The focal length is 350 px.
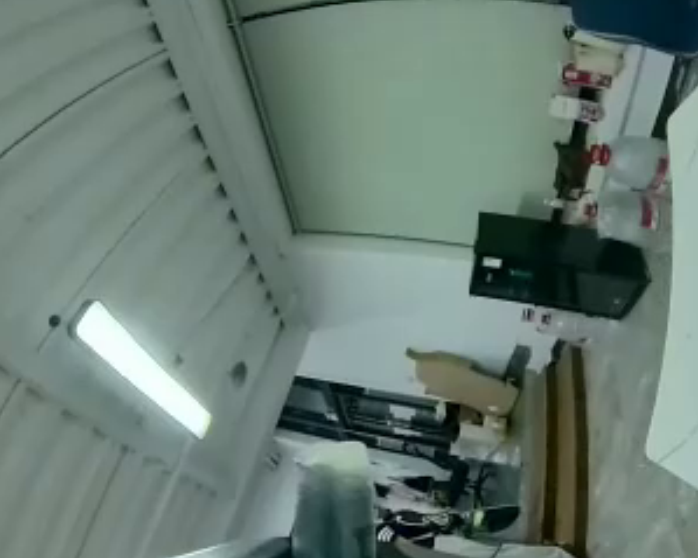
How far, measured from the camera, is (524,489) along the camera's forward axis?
252.0cm

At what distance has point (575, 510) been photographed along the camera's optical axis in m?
1.82

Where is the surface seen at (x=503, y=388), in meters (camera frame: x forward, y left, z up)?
(3.568, -1.709, -1.140)

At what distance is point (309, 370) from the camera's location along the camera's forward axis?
192.84 inches

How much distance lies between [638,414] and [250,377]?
3.20 metres

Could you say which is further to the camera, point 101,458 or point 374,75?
point 374,75

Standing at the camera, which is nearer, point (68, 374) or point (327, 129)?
point (68, 374)

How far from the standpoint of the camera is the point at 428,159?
2572 millimetres

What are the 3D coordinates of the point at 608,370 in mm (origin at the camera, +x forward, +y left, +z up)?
(2151, -1859, -553)

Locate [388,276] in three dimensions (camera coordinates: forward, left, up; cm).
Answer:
(324.0, -35.8, 2.7)

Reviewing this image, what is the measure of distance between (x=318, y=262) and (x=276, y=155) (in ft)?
3.34

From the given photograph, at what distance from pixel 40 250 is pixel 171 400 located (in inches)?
41.16

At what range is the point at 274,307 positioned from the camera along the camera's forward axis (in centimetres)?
379.3

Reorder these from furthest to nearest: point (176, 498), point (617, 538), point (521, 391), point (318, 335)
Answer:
point (318, 335), point (521, 391), point (176, 498), point (617, 538)

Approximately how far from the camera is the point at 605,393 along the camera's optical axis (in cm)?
209.3

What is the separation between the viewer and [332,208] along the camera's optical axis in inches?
123.64

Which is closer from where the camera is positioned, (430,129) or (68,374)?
(68,374)

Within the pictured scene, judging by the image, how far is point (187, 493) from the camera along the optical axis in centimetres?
235.5

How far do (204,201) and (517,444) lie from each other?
3.73 m

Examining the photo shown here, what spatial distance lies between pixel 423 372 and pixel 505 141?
2.71m

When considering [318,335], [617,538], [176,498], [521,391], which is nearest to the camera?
[617,538]

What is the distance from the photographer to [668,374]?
1.760 ft

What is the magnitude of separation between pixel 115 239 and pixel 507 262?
229.1cm
